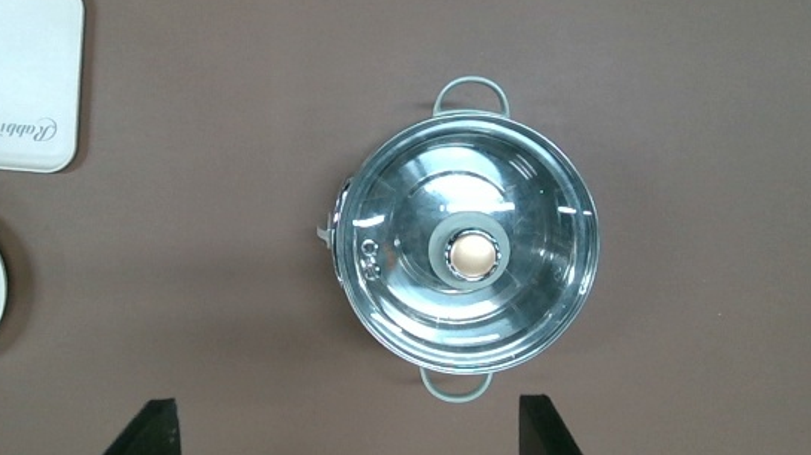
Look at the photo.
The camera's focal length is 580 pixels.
Q: If we only count the gripper's forward direction, how far is the pot near (x=462, y=232) from the fingertips?
A) 1.147 meters
B) 0.322 meters
C) 0.171 meters
D) 0.608 meters
A: B) 0.322 meters
Q: Is the pot near (x=462, y=232) right of the gripper or left of it?
A) right
B) left
A: A) right
